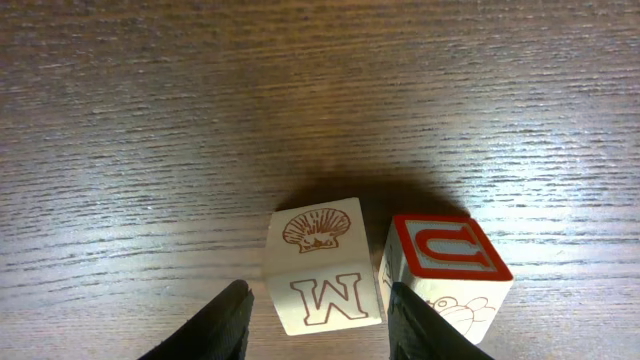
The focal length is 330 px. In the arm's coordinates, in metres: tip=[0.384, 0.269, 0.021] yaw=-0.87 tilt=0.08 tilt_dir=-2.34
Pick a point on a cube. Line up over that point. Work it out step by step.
Cube: pixel (316, 268)
Where the gripper would land: (316, 297)
Error right in the image ~ 0.001 m
Error up in the image ~ 0.010 m
Image right, in the arm's axes = (cos(yaw), sin(yaw)) = (cos(-0.87), sin(-0.87)) = (0.645, -0.764)
Image up, in the arm's axes = (-sin(yaw), cos(yaw)) = (0.764, 0.645)
Move = error right * image right + error up * image up = 0.001 * (0.645, -0.764) + 0.010 * (0.764, 0.645) = (0.008, 0.006) m
New position = tip + move = (0.384, 0.269) + (0.008, 0.006) = (0.392, 0.275) m
Length of the move = sqrt(0.008**2 + 0.006**2) = 0.010 m
Lined up to begin with (within 0.02 m)? 0.010 < 0.02, so yes
